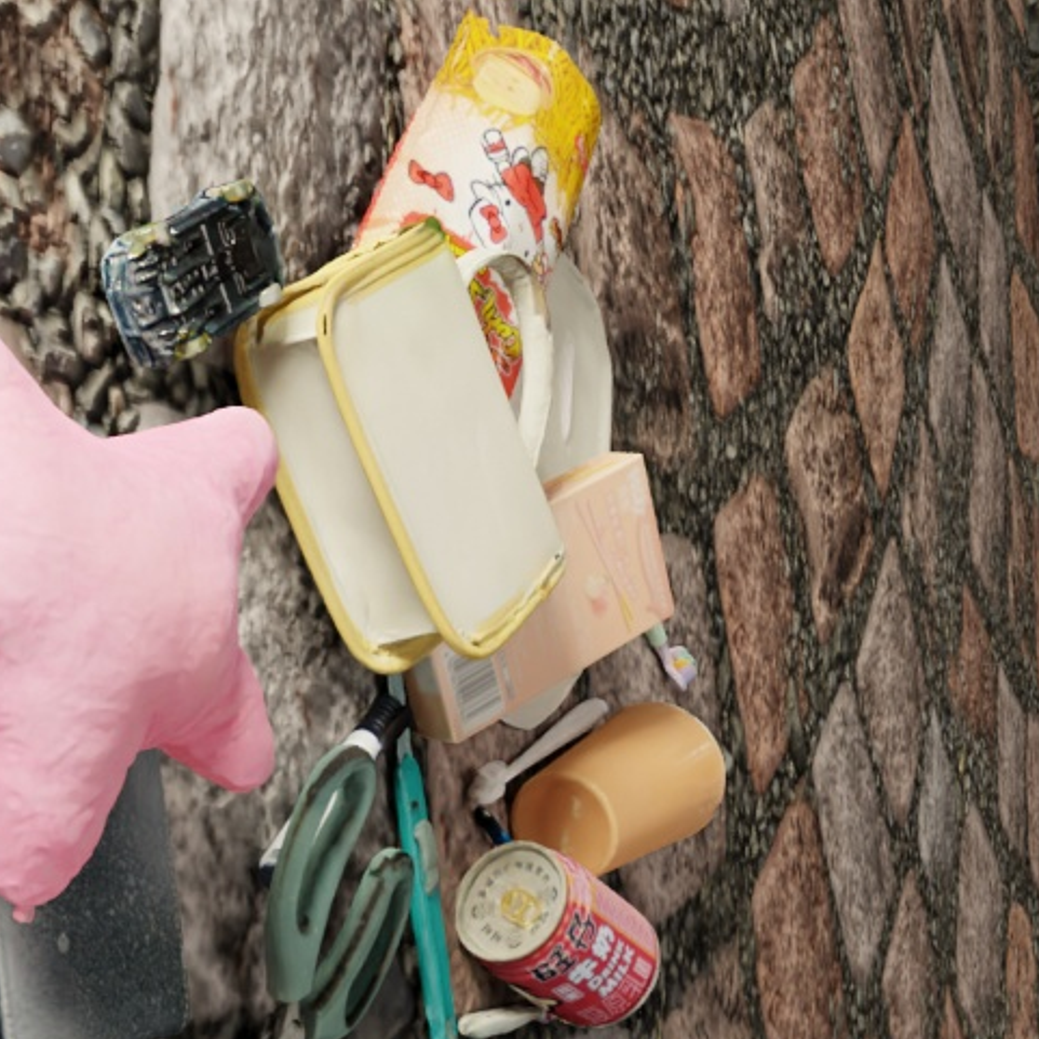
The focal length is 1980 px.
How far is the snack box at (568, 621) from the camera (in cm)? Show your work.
Opposite edges: (408, 682), (656, 517)
Real size ≈ 13.9 cm
Apparent size = sqrt((656 - 408)^2 + (682 - 517)^2) = 298 px
Depth = focal length * real size / apparent size = 1980 * 13.9 / 298 = 92.4 cm
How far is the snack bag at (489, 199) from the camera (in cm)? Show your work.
Opposite edges: (592, 88), (499, 376)
Real size ≈ 14.0 cm
Apparent size = sqrt((592 - 499)^2 + (376 - 88)^2) = 303 px
Depth = focal length * real size / apparent size = 1980 * 14.0 / 303 = 91.5 cm
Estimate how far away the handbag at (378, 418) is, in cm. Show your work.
Opposite edges: (325, 265), (490, 656)
Real size ≈ 17.9 cm
Apparent size = sqrt((490 - 325)^2 + (656 - 265)^2) = 424 px
Depth = focal length * real size / apparent size = 1980 * 17.9 / 424 = 83.6 cm
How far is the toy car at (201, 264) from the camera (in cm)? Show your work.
Opposite edges: (113, 317), (273, 234)
Real size ≈ 6.6 cm
Apparent size = sqrt((273 - 113)^2 + (317 - 234)^2) = 180 px
Depth = focal length * real size / apparent size = 1980 * 6.6 / 180 = 72.6 cm
